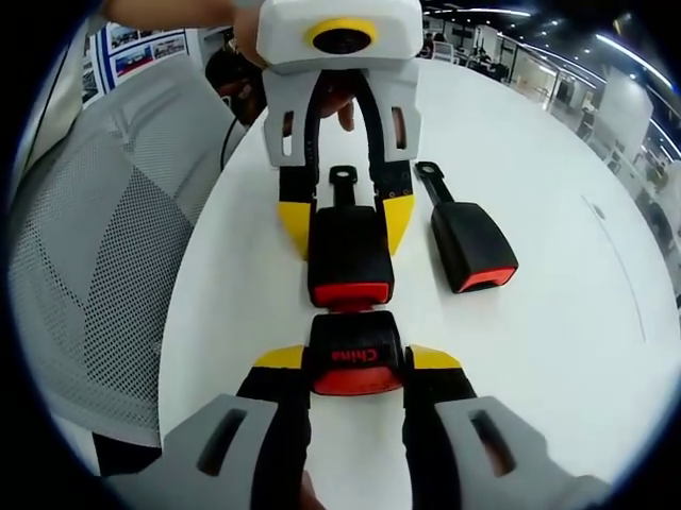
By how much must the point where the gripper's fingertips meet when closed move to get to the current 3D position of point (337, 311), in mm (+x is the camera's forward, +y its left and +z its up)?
(7, 10, 27)

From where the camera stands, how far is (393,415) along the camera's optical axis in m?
0.105

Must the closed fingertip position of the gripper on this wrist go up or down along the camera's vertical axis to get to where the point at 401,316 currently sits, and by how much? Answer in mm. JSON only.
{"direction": "up", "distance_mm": 21}

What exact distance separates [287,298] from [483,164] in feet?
0.977

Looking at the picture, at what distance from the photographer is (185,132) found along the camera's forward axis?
21.1cm

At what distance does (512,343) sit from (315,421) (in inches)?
5.68

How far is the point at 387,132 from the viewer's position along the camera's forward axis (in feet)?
0.392

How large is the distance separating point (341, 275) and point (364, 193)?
11.2cm

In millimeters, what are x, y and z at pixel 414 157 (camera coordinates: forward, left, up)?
(129, -42, 60)

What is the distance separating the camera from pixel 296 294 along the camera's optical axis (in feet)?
0.501

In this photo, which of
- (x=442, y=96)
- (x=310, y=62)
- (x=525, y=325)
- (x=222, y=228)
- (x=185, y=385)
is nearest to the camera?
(x=310, y=62)

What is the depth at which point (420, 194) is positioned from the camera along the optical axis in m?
0.211

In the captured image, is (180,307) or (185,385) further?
(180,307)

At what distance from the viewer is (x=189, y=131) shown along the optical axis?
21.7 centimetres

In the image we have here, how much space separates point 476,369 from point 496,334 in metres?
0.031

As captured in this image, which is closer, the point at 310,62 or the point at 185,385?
the point at 310,62

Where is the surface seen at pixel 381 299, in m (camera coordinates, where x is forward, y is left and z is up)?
(0.132, -0.020, -0.027)

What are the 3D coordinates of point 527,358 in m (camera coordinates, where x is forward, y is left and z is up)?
(0.115, -0.134, -0.078)

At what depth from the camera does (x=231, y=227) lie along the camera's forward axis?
191 millimetres

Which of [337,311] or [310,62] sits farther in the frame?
[337,311]

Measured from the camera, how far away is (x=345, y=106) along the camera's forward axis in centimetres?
16.3

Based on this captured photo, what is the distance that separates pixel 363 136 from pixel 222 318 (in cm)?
27.8

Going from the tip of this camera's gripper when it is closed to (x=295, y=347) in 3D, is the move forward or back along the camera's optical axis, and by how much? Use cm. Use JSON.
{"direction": "back", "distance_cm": 2.2}

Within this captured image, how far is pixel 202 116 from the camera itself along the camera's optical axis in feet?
0.757

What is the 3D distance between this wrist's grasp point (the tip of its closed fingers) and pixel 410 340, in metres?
0.037

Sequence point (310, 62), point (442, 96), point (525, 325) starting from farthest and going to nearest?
point (442, 96)
point (525, 325)
point (310, 62)

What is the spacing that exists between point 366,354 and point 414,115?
0.458ft
